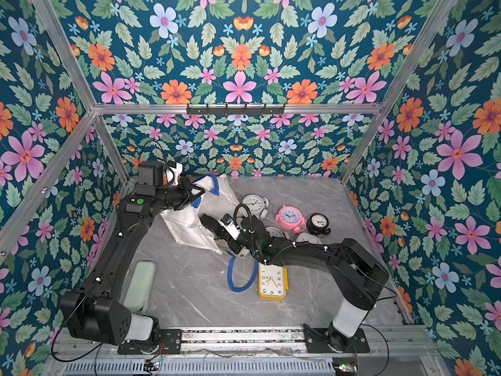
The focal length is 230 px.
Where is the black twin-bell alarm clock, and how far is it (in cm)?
(316, 224), 100.7 cm
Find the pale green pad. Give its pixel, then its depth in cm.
(140, 287), 84.7 cm
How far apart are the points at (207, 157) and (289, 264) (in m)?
0.715
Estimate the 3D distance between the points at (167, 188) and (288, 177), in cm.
80.7
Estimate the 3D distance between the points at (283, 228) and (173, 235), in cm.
48.5
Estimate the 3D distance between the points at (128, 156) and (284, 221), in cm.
83.3
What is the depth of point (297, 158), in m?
1.179
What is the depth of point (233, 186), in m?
1.204
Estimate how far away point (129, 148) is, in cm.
112.6
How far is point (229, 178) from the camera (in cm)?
126.1
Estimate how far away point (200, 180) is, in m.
0.749
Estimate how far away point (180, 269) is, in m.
0.924
